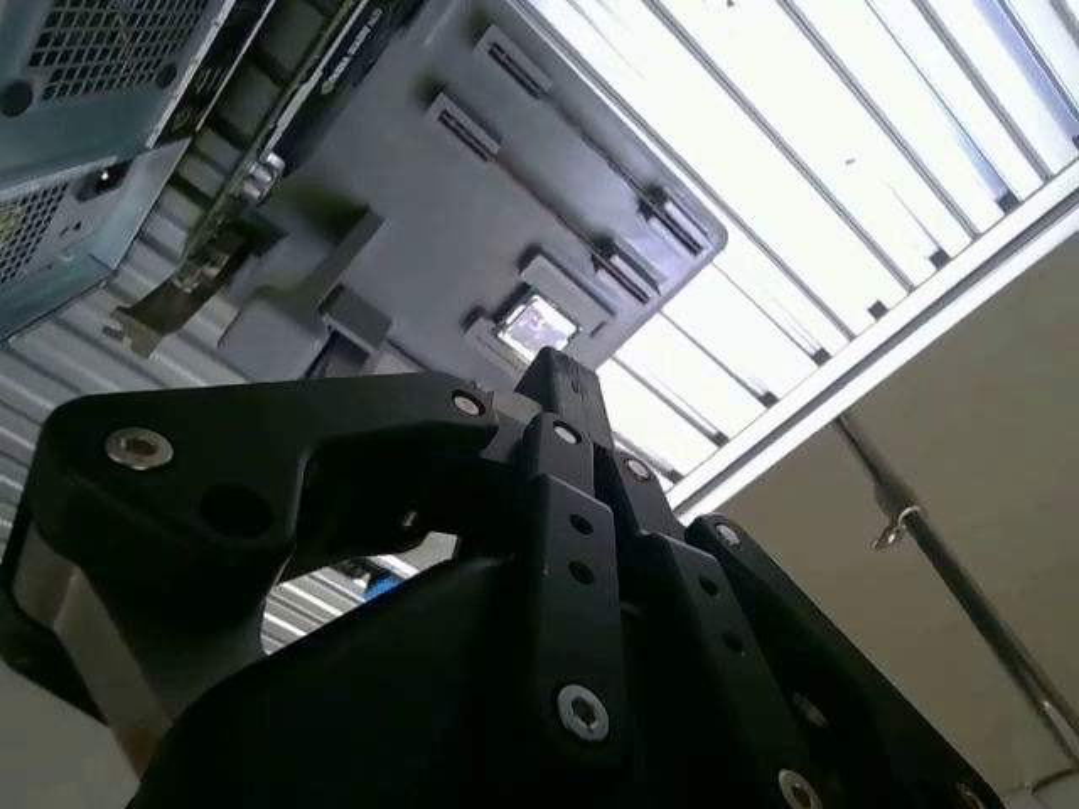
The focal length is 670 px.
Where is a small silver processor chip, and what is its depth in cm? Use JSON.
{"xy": [536, 322], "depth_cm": 36.1}
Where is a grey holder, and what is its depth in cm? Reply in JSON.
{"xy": [430, 221], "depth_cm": 34.4}
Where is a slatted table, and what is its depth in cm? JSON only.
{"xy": [810, 187], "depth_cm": 34.2}
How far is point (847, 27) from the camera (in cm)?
30.4
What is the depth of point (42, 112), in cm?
19.6
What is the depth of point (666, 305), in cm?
37.7
